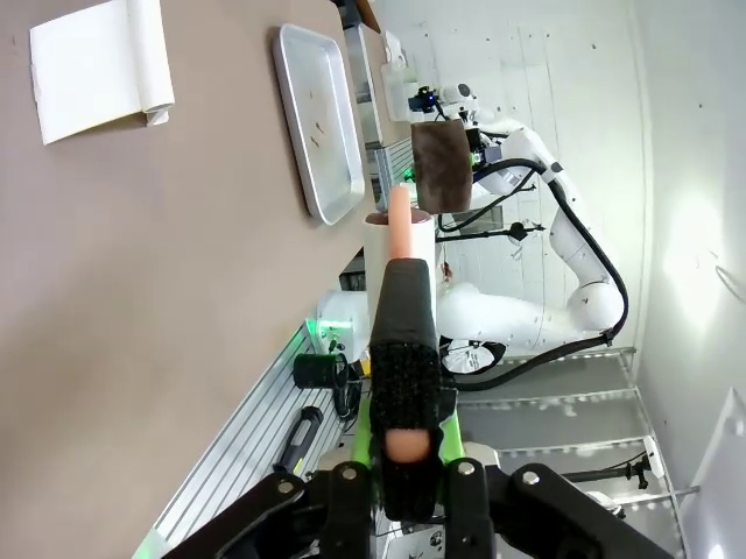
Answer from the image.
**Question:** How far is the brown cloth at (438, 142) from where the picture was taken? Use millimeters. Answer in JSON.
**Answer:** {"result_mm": 691}

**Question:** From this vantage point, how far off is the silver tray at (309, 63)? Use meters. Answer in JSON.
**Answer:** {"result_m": 0.72}

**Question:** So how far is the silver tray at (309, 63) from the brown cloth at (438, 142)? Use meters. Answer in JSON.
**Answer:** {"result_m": 0.30}

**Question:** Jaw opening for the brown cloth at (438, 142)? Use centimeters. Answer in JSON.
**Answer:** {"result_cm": 10}

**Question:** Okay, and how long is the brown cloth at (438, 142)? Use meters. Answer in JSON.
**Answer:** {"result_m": 0.16}

